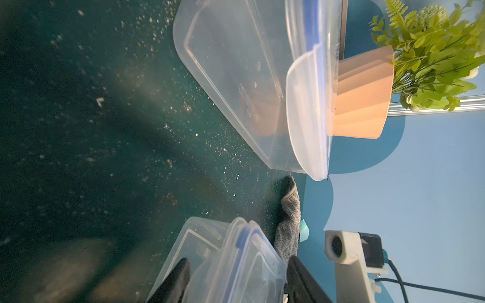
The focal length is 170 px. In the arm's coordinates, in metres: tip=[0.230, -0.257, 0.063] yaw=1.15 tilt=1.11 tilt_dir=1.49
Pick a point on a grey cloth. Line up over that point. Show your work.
Grey cloth: pixel (287, 237)
Spot straight below the gripper: (175, 236)
Offset right in the image ≈ 0.227 m
Offset up in the image ≈ -0.112 m
Image right, in the arm's axes = (cos(yaw), sin(yaw)) = (cos(1.15), sin(1.15)) = (0.408, 0.913)
Image up, in the arm's axes = (-sin(yaw), cos(yaw)) = (-0.913, 0.408)
Move = offset right × image right + offset up × image up = 0.227 × (0.408, 0.913) + (-0.112) × (-0.913, 0.408) = (0.195, 0.162) m
New position = tip + move = (0.230, -0.257) + (0.195, 0.162) = (0.425, -0.095) m
Distance to move = √(0.195² + 0.162²) = 0.254 m
Lined up to begin with (within 0.02 m)? 0.254 ≥ 0.02, so no
